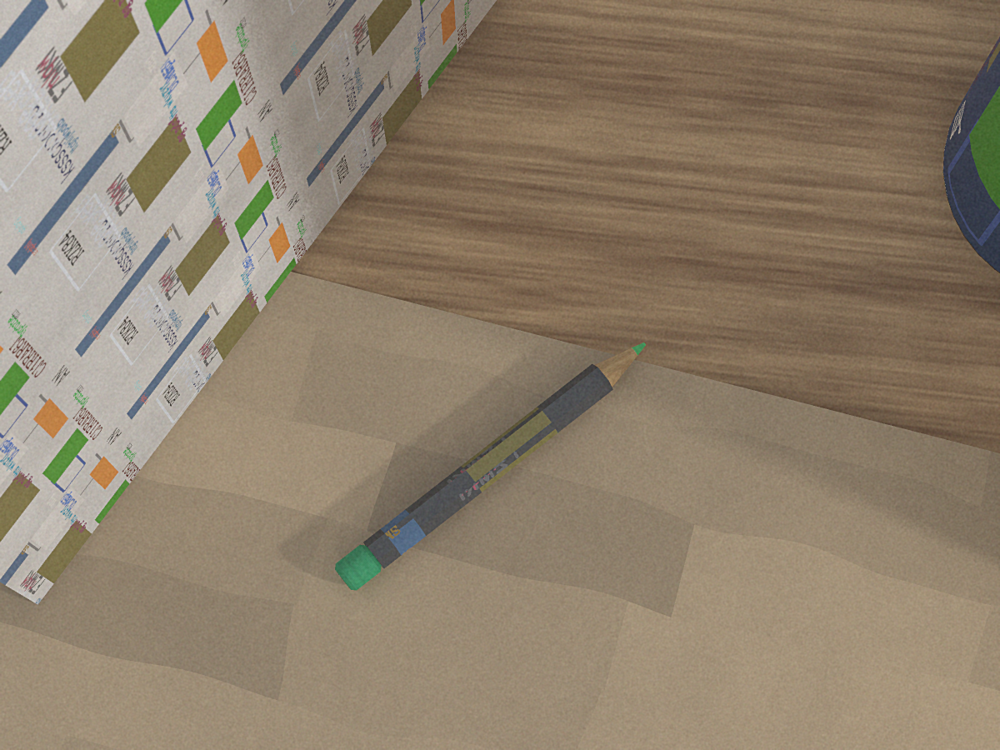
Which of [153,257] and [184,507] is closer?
[153,257]

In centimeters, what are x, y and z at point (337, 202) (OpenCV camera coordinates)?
(-4.0, -4.3, 60.9)

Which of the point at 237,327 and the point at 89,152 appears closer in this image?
the point at 89,152

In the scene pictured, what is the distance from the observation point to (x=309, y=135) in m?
0.55

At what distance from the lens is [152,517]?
59.8cm

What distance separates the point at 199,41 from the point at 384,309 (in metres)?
0.18

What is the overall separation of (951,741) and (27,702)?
8.74 inches

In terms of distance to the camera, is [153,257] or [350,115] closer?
[153,257]

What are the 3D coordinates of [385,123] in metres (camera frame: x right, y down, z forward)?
(-0.028, -0.062, 0.601)

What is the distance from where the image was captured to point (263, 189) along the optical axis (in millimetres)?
539

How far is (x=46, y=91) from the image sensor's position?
15.24 inches

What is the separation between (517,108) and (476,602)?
0.13 m

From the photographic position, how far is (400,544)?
589 mm

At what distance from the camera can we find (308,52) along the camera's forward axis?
504 millimetres

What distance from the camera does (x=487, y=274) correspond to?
0.61 meters

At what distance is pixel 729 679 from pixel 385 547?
8.9 centimetres

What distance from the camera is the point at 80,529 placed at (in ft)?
1.92
